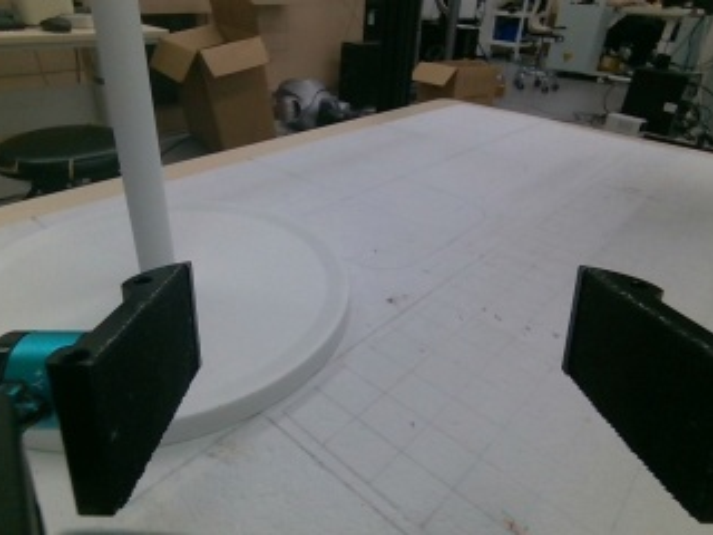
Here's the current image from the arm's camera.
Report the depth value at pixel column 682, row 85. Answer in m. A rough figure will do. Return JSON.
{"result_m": 2.6}

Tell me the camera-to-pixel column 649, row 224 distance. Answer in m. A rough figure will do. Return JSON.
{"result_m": 0.4}

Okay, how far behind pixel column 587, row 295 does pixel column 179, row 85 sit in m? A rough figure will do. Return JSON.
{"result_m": 2.3}

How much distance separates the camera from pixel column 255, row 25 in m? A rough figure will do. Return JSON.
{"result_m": 2.1}

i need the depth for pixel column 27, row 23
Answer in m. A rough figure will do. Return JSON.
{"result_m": 1.4}

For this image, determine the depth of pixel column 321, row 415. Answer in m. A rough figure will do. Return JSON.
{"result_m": 0.2}

